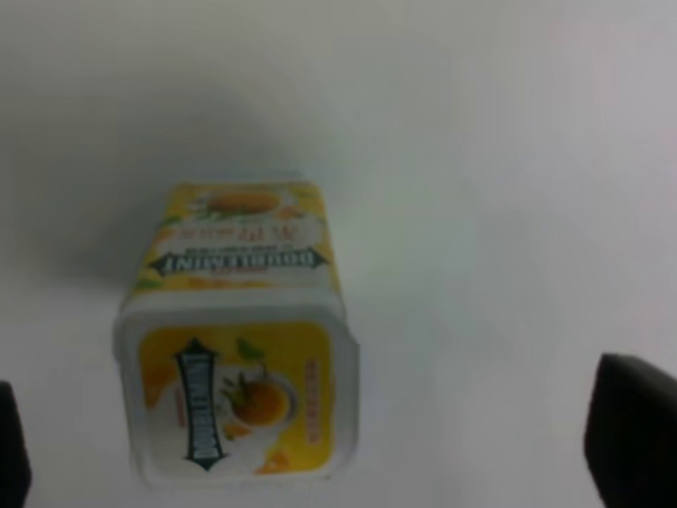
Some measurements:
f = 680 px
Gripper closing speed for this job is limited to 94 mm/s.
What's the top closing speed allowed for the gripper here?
The gripper may close at up to 94 mm/s.

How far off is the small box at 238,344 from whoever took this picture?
125 millimetres or so.

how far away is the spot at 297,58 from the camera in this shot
Roughly 185 millimetres from the viewpoint.

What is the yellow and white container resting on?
A plain whitish surface

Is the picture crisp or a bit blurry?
A bit blurry

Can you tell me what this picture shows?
A yellow and white Doublemint container sits on a plain pale surface, with dark gripper tips showing at the lower left and right edges.

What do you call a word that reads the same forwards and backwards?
It is called a palindrome.

